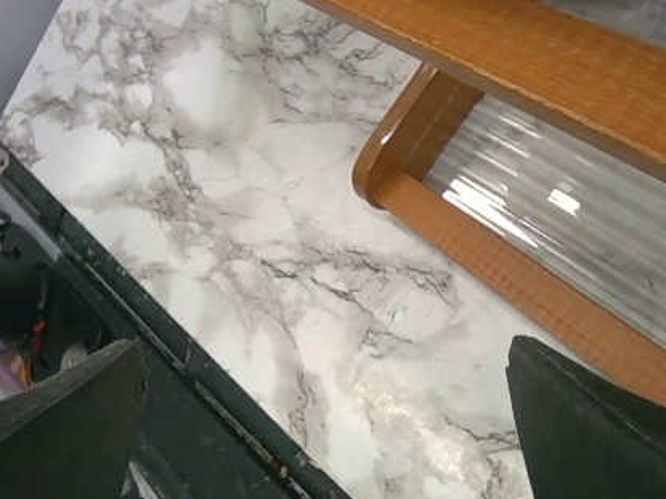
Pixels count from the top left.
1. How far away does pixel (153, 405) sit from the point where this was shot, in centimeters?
Looks like 40.4 centimeters.
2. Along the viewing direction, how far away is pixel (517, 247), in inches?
Roughly 10.5 inches.
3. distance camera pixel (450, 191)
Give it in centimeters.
The depth is 31.6 centimeters.
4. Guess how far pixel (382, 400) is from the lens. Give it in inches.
Looks like 12.1 inches.
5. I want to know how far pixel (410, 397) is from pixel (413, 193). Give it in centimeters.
Roughly 9.8 centimeters in a straight line.
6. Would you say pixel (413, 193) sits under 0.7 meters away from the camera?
yes
